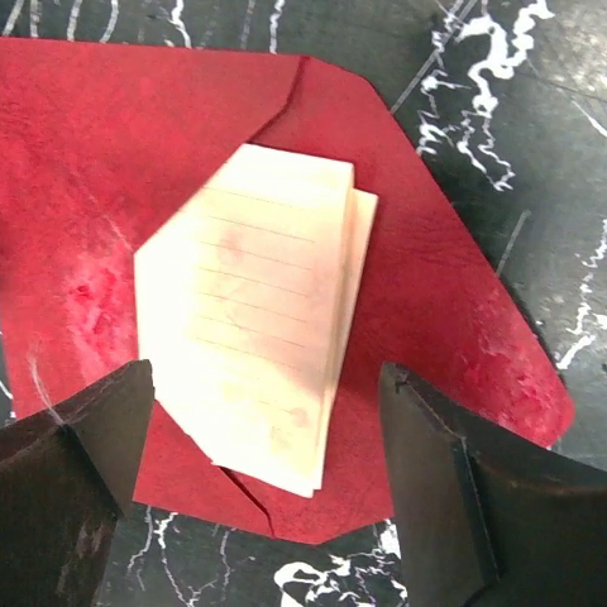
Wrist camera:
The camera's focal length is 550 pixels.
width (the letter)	6.8 cm.
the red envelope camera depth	16.6 cm.
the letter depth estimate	16.5 cm.
